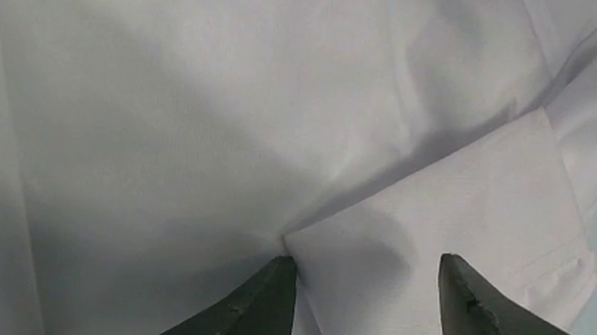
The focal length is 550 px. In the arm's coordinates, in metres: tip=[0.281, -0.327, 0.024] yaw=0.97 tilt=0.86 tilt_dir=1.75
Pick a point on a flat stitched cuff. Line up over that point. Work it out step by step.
Flat stitched cuff: pixel (441, 225)
Going straight down, the gripper lands at: (345, 258)
Gap right in the picture ≈ 0.034 m
Gap up in the picture ≈ 0.003 m
Picture right, in the arm's axes = (cos(yaw), sin(yaw)) = (cos(0.97), sin(0.97)) = (0.565, 0.825)
Picture up, in the arm's axes = (-sin(yaw), cos(yaw)) = (-0.825, 0.565)
Move = gap right × picture right + gap up × picture up = 0.034 × (0.565, 0.825) + 0.003 × (-0.825, 0.565) = (0.017, 0.030) m
Target = tip + move = (0.281, -0.327) + (0.017, 0.030) = (0.298, -0.297) m
Distance to move = √(0.017² + 0.030²) = 0.034 m
Lined up to begin with (within 0.02 m)? 0.034 ≥ 0.02, so no
